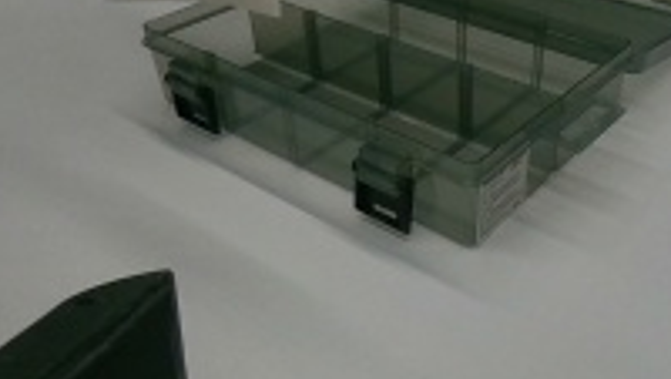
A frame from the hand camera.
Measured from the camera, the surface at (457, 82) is 0.326 meters away.
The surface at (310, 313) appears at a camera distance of 0.261 meters.
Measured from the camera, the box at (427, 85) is 0.343 meters away.
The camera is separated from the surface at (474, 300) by 0.257 meters.
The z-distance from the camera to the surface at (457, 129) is 0.341 meters.
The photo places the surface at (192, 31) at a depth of 0.386 meters.
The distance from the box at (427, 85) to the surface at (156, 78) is 0.155 meters.
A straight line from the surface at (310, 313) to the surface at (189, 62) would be 0.145 meters long.
